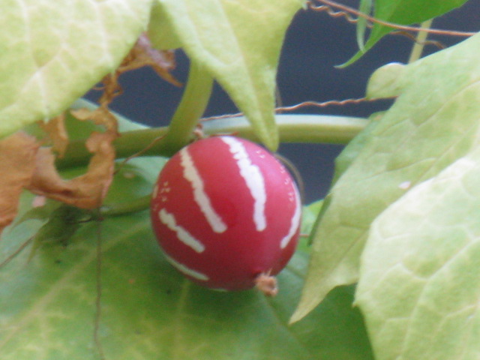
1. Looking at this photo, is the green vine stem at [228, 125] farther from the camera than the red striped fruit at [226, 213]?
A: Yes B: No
A
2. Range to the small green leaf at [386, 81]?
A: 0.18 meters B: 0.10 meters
B
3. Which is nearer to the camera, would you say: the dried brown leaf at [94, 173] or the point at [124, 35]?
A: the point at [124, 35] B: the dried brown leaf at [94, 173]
A
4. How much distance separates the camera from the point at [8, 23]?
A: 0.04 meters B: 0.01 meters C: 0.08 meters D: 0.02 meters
C
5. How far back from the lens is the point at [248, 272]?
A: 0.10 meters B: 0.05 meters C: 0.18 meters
A
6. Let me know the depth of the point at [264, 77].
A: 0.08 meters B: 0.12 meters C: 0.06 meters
A
